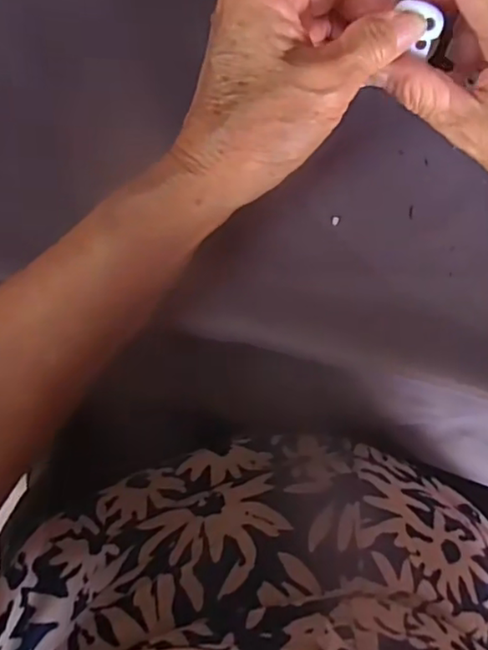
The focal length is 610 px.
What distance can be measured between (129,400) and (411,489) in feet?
0.56

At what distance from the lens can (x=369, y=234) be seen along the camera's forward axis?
11.72 inches

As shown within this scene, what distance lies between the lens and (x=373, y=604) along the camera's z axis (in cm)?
28.4

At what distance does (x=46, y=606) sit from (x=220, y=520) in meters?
0.10

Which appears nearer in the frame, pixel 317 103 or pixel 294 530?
pixel 317 103

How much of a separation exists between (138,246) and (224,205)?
0.04m

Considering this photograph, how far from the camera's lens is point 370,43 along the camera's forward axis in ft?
0.74

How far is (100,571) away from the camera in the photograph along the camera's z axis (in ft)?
1.11

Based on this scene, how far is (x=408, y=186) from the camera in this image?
0.30 metres

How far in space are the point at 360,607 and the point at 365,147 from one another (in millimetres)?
213

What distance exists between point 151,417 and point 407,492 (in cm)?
15.4

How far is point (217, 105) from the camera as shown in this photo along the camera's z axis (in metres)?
0.23

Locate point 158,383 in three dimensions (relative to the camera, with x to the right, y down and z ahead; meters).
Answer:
(-0.050, 0.033, 0.376)

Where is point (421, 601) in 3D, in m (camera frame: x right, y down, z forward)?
(0.082, 0.124, 0.291)

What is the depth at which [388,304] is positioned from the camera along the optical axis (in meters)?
0.30

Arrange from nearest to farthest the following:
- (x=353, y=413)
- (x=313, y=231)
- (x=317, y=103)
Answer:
1. (x=317, y=103)
2. (x=313, y=231)
3. (x=353, y=413)

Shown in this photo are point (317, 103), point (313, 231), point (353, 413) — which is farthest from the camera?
point (353, 413)

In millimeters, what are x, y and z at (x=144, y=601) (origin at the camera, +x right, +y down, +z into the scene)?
(-43, 123, 301)

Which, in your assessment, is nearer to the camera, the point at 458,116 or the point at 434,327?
the point at 458,116

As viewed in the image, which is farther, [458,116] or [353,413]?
[353,413]

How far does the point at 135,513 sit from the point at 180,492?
0.03 meters

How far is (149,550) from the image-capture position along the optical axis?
1.066ft

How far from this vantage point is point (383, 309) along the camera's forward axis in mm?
302
